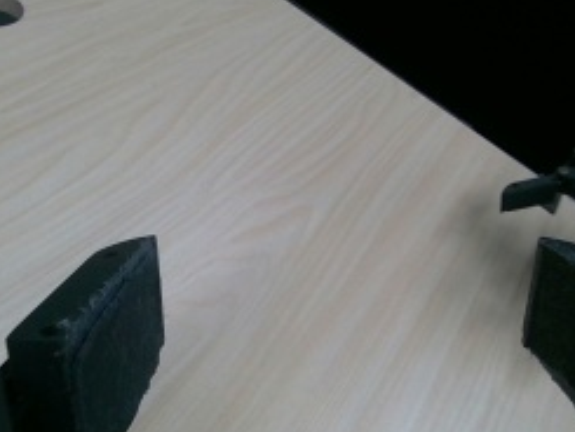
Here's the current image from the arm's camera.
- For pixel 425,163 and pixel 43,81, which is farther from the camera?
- That would be pixel 425,163.
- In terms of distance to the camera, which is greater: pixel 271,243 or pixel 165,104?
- That's pixel 165,104.
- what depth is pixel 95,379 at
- It's 70 mm away.
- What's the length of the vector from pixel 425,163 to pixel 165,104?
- About 223 mm apart.
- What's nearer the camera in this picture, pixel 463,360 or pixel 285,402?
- Pixel 285,402, it seems.
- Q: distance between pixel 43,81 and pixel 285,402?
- Approximately 275 mm.
